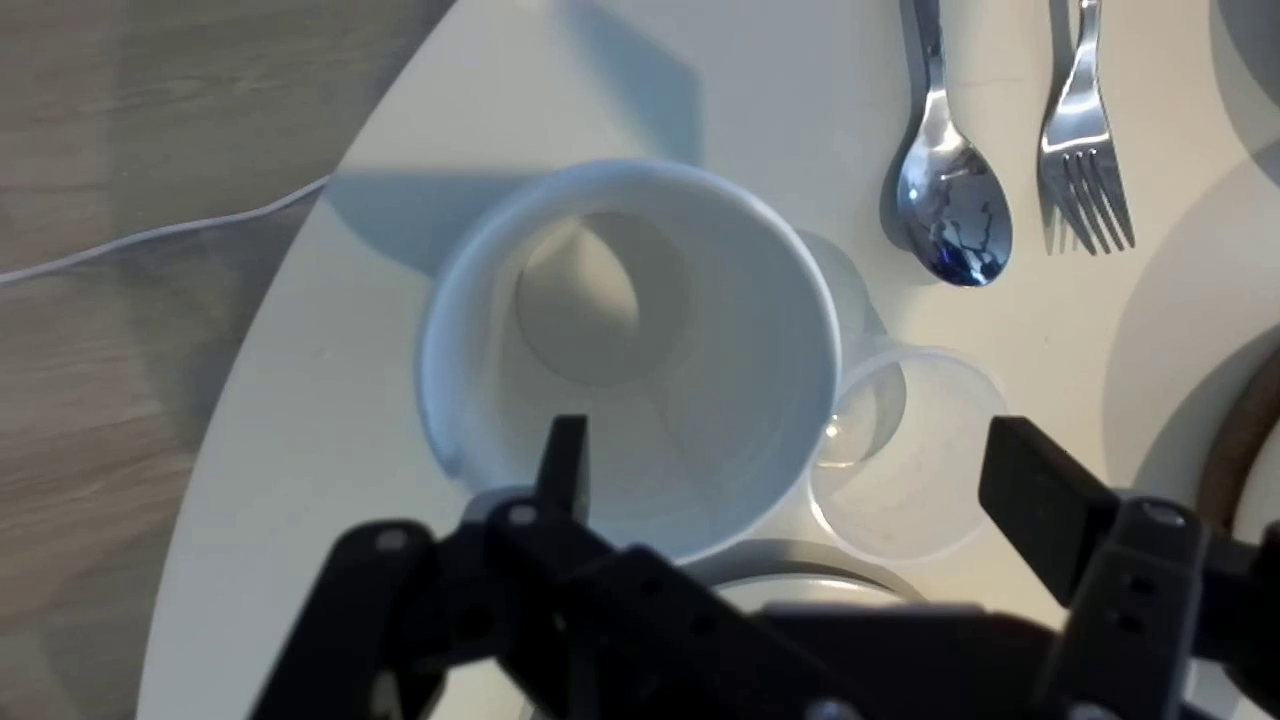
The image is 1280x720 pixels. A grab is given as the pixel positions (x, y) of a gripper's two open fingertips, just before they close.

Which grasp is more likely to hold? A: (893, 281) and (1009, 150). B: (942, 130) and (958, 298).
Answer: A

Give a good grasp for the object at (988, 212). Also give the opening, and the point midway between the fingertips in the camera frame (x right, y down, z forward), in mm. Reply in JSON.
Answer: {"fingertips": [[864, 214], [1014, 167]], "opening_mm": 57, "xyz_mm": [105, -62, 264]}

